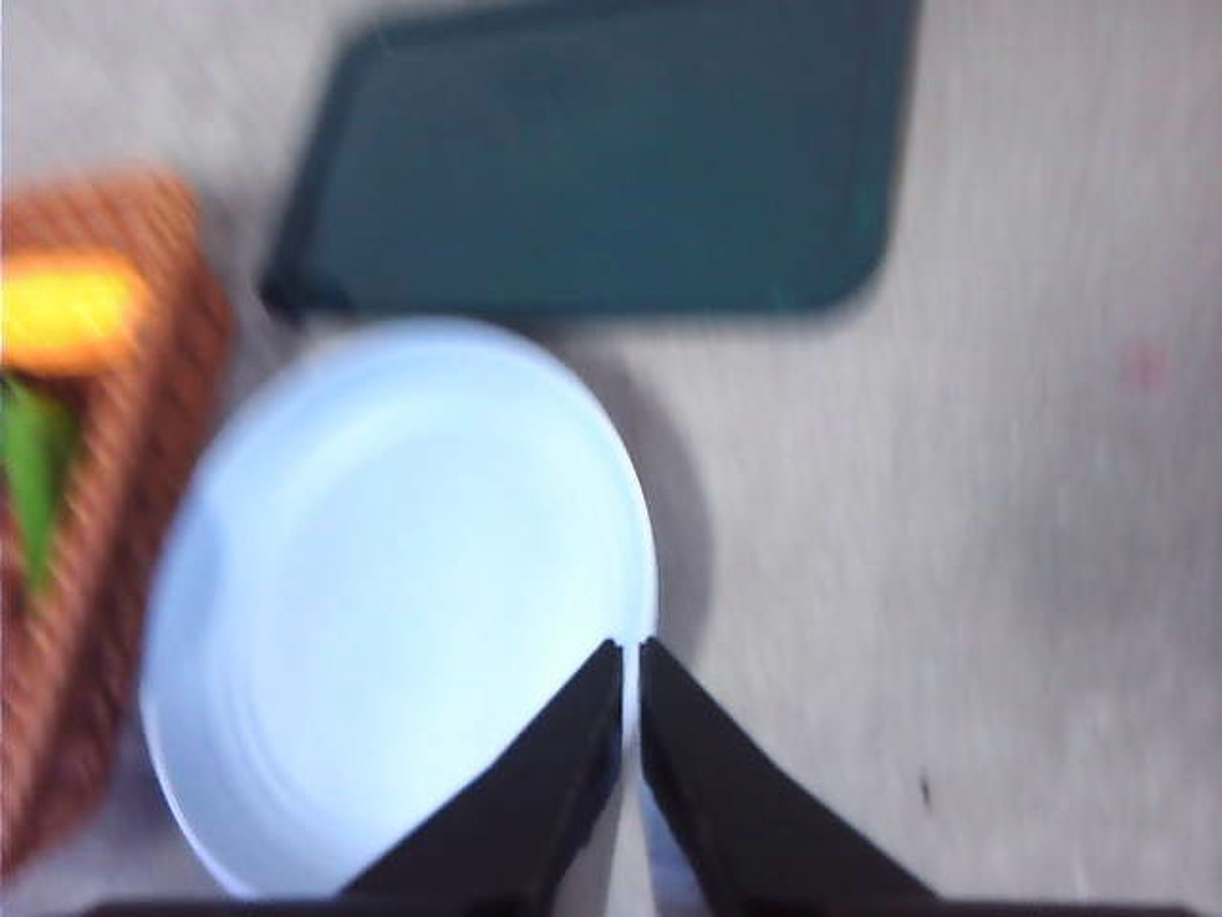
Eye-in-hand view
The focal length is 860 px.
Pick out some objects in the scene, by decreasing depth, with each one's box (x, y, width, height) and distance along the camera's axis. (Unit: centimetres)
yellow toy vegetable: [0, 250, 149, 126]; 35.7 cm
green toy vegetable: [0, 378, 78, 216]; 34.8 cm
dark green tray: [263, 0, 650, 319]; 33.4 cm
white plate: [141, 319, 516, 577]; 32.0 cm
brown wicker basket: [0, 172, 231, 703]; 29.4 cm

